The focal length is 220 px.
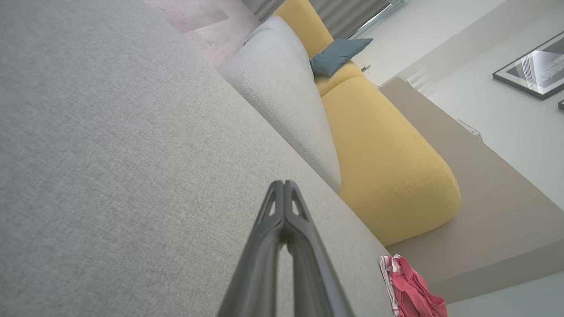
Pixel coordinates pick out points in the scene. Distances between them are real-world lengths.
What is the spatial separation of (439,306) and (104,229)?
21.60 inches

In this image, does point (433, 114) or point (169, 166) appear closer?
point (169, 166)

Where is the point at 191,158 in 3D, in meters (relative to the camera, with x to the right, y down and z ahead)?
(-0.094, 0.000, 0.227)

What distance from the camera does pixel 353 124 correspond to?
1149 mm

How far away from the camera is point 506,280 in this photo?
2.348 feet

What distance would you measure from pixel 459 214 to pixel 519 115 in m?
0.874

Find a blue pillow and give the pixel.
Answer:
(339,55)

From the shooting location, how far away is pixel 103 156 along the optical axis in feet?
0.534

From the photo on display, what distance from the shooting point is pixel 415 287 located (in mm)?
445

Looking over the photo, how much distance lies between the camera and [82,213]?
0.446 feet

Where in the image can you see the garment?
(410,290)

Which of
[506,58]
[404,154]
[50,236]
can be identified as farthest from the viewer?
[506,58]

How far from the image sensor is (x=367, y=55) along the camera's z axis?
2477 millimetres

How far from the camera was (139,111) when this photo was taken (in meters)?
0.211

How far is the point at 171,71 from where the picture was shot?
0.288 metres

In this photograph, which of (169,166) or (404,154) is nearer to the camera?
(169,166)

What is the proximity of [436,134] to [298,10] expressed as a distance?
2140 mm

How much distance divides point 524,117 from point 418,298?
4.600 feet

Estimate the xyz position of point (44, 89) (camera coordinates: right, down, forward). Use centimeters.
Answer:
(-17.6, -5.2, 15.6)
